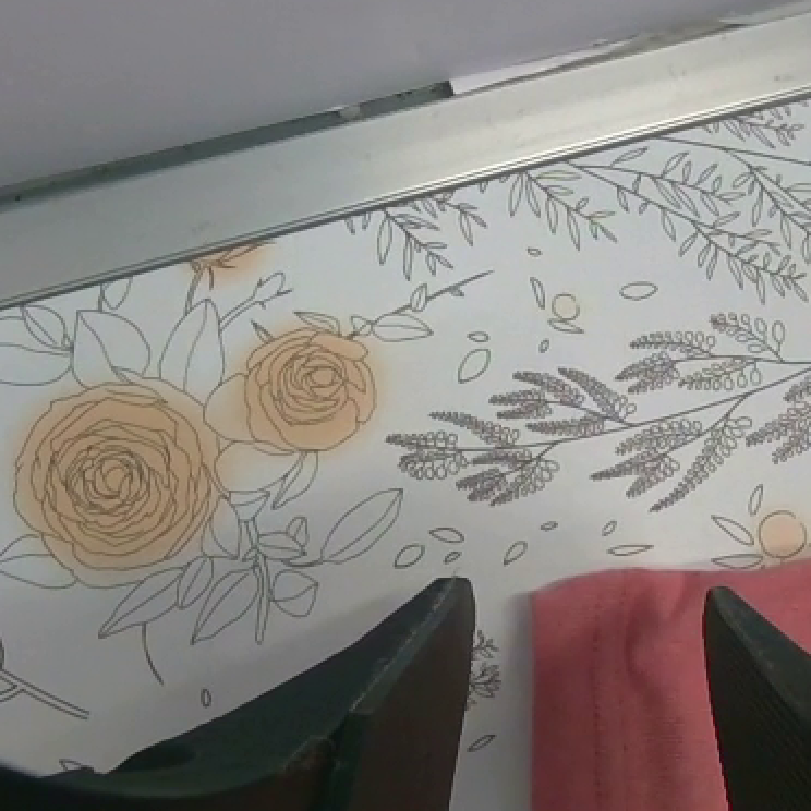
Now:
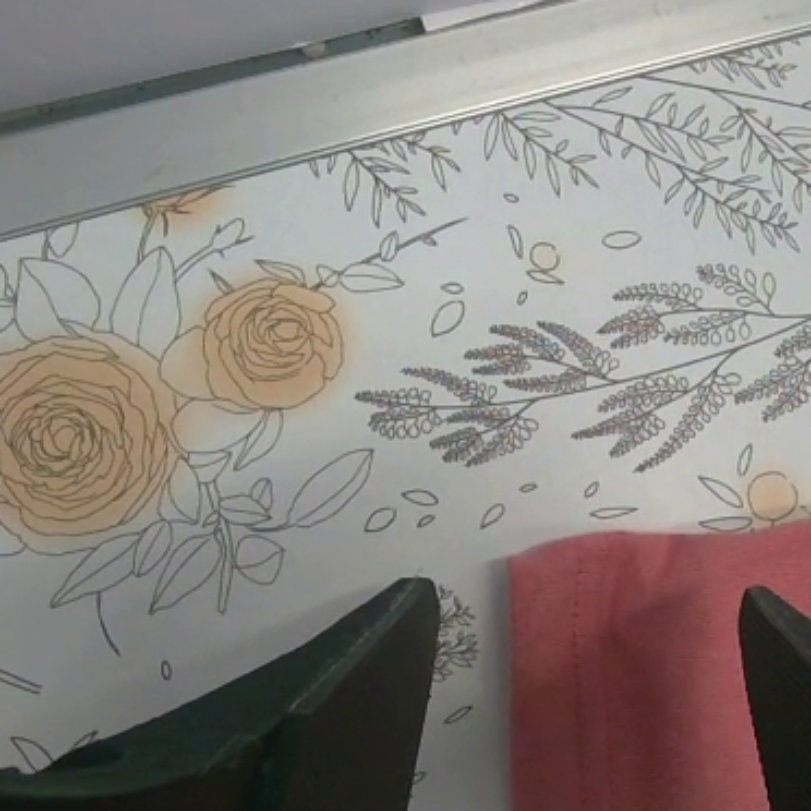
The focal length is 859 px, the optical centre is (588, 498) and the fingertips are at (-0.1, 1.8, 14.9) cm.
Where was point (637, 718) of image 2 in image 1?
[653, 747]
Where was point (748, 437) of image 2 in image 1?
[759, 478]
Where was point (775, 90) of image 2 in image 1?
[784, 149]
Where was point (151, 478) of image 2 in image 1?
[195, 516]
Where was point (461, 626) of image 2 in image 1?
[484, 658]
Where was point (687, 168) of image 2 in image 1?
[701, 223]
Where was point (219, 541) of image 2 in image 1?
[257, 576]
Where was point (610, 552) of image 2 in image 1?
[627, 588]
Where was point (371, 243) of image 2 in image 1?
[402, 294]
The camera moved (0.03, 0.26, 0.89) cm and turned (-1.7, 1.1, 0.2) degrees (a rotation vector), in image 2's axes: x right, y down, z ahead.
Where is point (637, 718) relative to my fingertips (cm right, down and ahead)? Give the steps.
Same point in image 1: (653, 747)
Lens distortion: small
With the camera's turn undone = (653, 747) rotated by (1.7, -1.1, -0.2) degrees = (637, 719)
Disparity in y = 719 - 718 = 1 px, too small to triangulate
Depth ≈ 16.8 cm
Right of the camera = (x - centre x) * depth / focal length = (637 - 588) * 16.8 / 859 = 1.0 cm
Down from the camera = (y - centre y) * depth / focal length = (718 - 498) * 16.8 / 859 = 4.3 cm
From the fingertips = (right, down, depth) - fingertips = (1.0, 4.3, 16.8) - (-0.1, 1.8, 14.9) = (1.1, 2.5, 1.9) cm
Between the fingers? no
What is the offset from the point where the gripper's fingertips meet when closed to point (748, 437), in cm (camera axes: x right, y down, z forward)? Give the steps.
Same point in image 1: (759, 478)
Lens distortion: small
With the camera's turn undone = (759, 478) rotated by (1.7, -1.1, -0.2) degrees = (742, 452)
Disparity in y = 452 - 437 = 15 px
Pixels from centre = 452 - 498 = -46 px
Depth = (focal length * move down - pixels from centre * move ahead) / disparity = (859 * 0.26 - (-46) * 0.89) / 15 = (223.34 - (-40.94)) / 15 = 264.28 / 15 = 17.6 cm
Right of the camera = (x - centre x) * depth / focal length = (748 - 588) * 17.6 / 859 = 3.3 cm
Down from the camera = (y - centre y) * depth / focal length = (437 - 498) * 17.6 / 859 = -1.2 cm
From the fingertips = (right, down, depth) - fingertips = (3.3, -1.2, 17.6) - (-0.1, 1.8, 14.9) = (3.4, -3.0, 2.7) cm
Between the fingers? no
